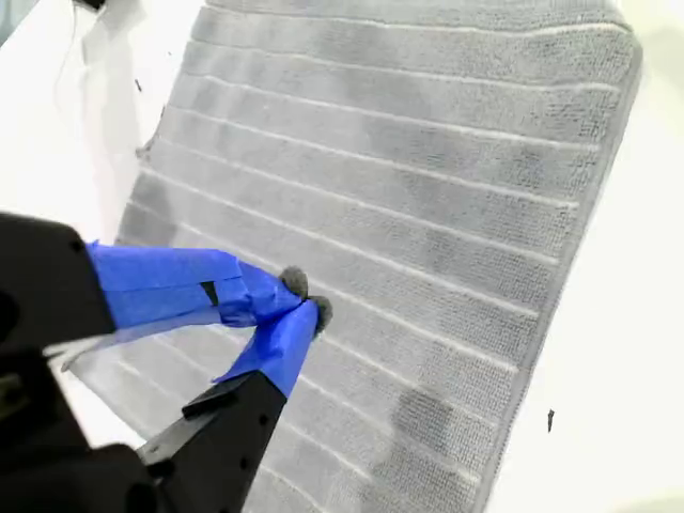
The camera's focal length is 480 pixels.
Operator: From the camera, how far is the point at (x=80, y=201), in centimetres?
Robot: Close to 36.7 cm.
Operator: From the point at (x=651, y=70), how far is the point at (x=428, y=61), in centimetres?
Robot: Close to 10.0 cm.
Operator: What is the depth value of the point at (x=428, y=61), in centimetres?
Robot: 24.9 cm from the camera.
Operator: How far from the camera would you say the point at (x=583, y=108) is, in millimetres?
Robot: Close to 205 mm.
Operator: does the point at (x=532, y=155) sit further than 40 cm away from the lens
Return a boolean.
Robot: False
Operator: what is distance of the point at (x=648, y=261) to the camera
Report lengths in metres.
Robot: The depth is 0.184 m.
